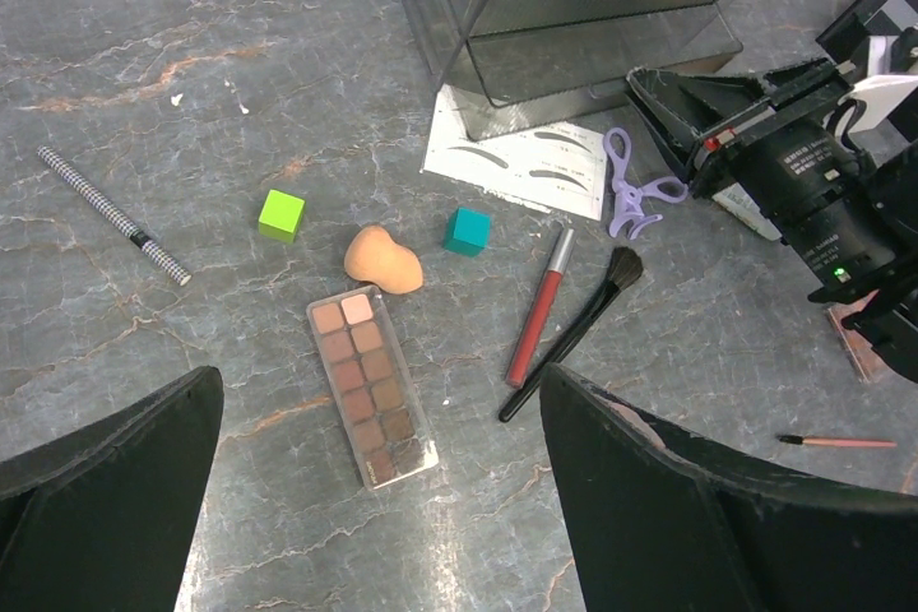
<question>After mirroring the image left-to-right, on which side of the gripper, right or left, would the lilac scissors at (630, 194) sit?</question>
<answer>Left</answer>
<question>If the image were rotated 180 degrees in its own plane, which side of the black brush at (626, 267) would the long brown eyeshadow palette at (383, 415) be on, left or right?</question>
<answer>Right</answer>
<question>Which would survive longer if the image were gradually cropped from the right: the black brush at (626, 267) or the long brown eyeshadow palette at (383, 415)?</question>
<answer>The long brown eyeshadow palette</answer>
